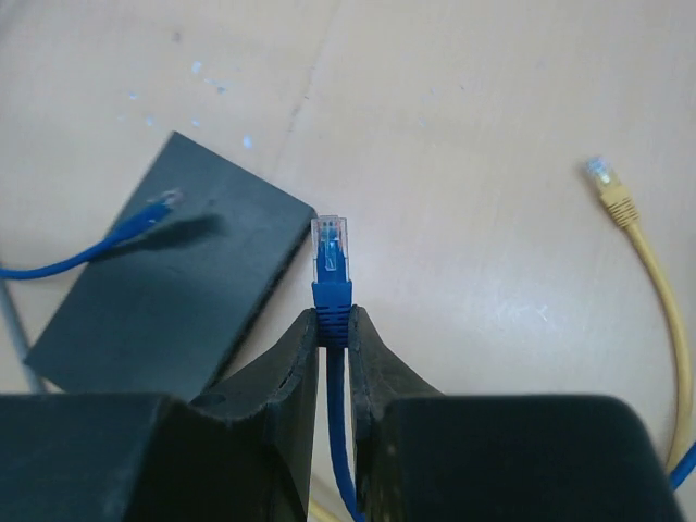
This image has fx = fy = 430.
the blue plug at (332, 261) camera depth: 13.9 cm
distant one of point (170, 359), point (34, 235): Point (34, 235)
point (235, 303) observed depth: 23.4 cm
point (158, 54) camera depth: 28.9 cm
